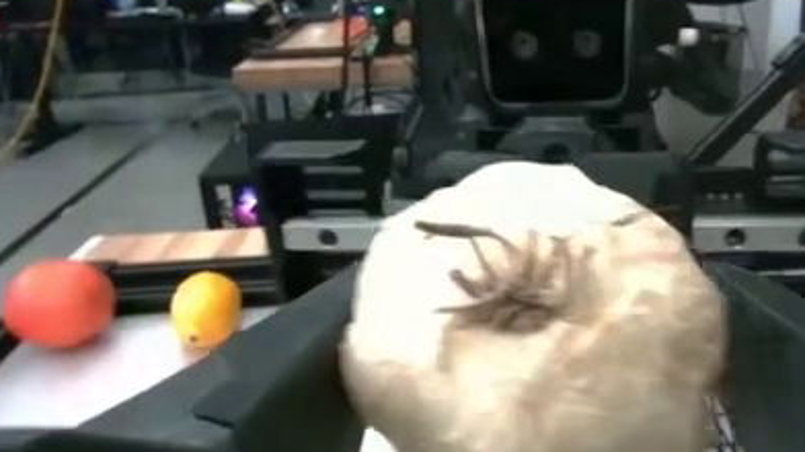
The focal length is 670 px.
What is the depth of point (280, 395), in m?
0.066
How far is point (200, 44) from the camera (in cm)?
428.3
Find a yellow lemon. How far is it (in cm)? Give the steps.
Location: (206, 298)
Opposite edges: (171, 310), (239, 310)
Span in pixels = 239 - 171 = 68 px
True span ≈ 5.1 cm
Distance from the camera = focal length * true span / span in pixels = 670 * 5.1 / 68 = 50.2 cm
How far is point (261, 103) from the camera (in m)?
1.896
